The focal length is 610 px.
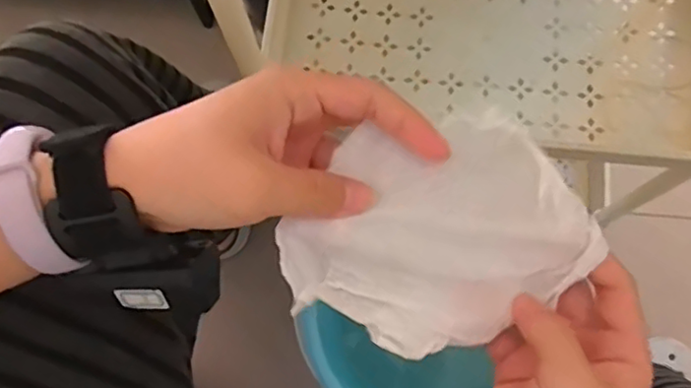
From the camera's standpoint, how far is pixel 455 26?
54.7cm

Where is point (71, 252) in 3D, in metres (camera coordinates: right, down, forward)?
(-0.116, 0.025, 0.257)

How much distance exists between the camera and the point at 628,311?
280mm

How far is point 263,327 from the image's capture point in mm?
827

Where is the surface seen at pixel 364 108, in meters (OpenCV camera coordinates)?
(0.008, -0.036, 0.258)

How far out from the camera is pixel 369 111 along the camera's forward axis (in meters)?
0.258

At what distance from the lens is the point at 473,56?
1.764ft

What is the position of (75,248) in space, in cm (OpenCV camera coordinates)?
(-11.3, 2.3, 25.5)

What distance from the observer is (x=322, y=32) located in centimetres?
54.5

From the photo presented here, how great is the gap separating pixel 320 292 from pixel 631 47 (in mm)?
399

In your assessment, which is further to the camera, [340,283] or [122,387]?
[122,387]

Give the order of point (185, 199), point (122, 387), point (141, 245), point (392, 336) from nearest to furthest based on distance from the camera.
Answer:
point (185, 199) < point (141, 245) < point (392, 336) < point (122, 387)

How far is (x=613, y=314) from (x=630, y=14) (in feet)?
1.173

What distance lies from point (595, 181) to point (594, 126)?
25.7 centimetres

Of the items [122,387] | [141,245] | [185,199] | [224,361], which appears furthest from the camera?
[224,361]

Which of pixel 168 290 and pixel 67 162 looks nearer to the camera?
pixel 67 162

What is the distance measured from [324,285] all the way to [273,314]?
0.563 meters

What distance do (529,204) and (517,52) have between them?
0.293 meters

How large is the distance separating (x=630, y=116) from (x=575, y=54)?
7.2cm

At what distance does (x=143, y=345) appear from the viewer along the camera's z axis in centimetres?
37.5

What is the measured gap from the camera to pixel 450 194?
0.273m

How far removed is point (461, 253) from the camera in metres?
0.279

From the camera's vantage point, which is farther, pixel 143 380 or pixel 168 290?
pixel 143 380
